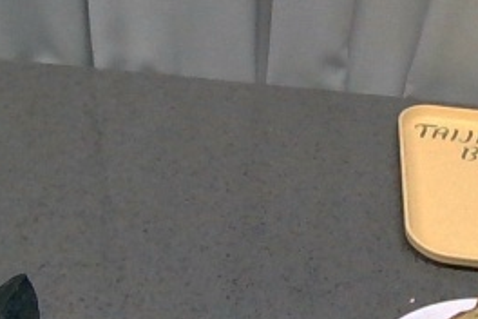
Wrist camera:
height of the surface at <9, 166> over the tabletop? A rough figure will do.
0 cm.

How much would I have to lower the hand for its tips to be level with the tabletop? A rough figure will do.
27 cm.

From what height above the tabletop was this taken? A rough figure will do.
34 cm.

